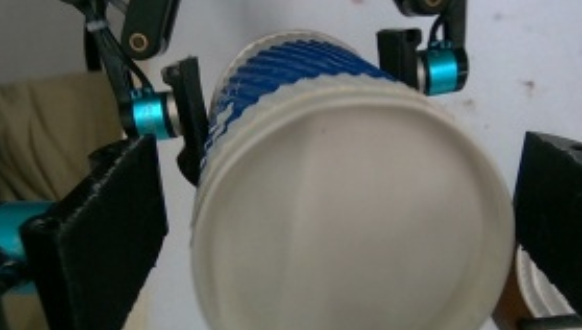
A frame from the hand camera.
Q: Which one is closer to the lens, the spot at pixel (213,38) or the spot at pixel (55,310), in this image?
1. the spot at pixel (55,310)
2. the spot at pixel (213,38)
A: 1
Q: Does the spot at pixel (570,249) lie beyond 40mm of the camera?
1. No
2. Yes
A: 2
Q: Tell me how far into the scene the spot at pixel (78,86) sits, measured from the camera.
1. 59mm
2. 112mm
3. 400mm
4. 211mm
A: 3
Q: Any idea how far the spot at pixel (78,86) is from the spot at pixel (213,38)?
1. 114mm
2. 162mm
A: 2
Q: Estimate depth: the spot at pixel (63,140).
1. 373mm
2. 771mm
3. 181mm
4. 1594mm
A: 1
Q: Quick one: depth of the spot at pixel (80,78)?
1. 235mm
2. 78mm
3. 135mm
4. 408mm
A: 4
